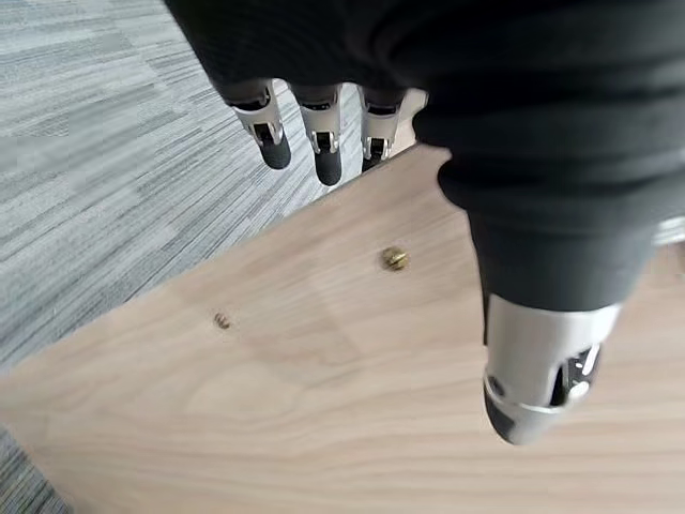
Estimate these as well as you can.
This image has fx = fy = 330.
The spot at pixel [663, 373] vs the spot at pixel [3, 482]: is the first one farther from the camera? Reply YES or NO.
NO.
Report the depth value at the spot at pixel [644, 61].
I'd estimate 4.6 cm.
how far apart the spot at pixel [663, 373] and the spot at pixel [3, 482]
They're about 83.0 cm apart.
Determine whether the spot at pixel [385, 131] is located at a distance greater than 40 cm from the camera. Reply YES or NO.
NO.
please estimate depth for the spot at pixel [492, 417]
It's 9.6 cm away.
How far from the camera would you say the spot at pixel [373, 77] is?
Roughly 7.6 cm.
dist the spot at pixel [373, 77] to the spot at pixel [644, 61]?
Approximately 4.9 cm.
